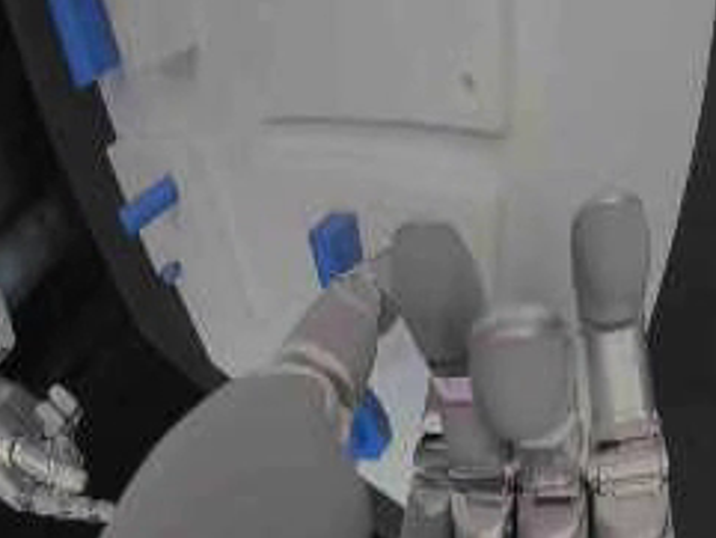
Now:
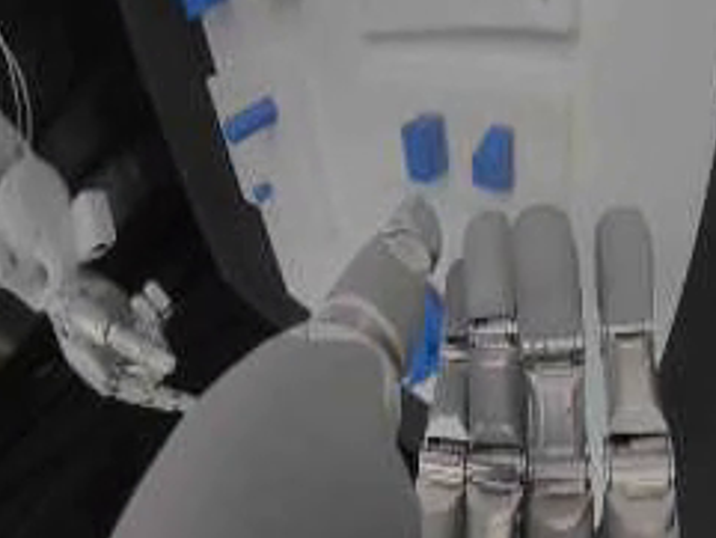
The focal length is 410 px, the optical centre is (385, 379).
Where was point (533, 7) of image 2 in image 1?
[456, 99]
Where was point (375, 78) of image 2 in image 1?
[279, 167]
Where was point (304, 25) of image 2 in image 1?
[200, 103]
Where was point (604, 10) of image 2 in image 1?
[542, 101]
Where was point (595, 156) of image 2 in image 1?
[529, 262]
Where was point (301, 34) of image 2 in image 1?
[198, 112]
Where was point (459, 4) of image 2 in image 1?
[368, 92]
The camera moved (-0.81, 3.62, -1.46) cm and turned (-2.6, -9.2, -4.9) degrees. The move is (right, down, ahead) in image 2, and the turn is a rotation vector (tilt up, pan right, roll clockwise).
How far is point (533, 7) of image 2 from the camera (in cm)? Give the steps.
In image 1: (456, 99)
Lens distortion: too large to triangulate
Depth ~ 11.5 cm
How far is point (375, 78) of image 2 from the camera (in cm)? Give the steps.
In image 1: (279, 167)
Lens distortion: too large to triangulate
Depth ~ 19.2 cm
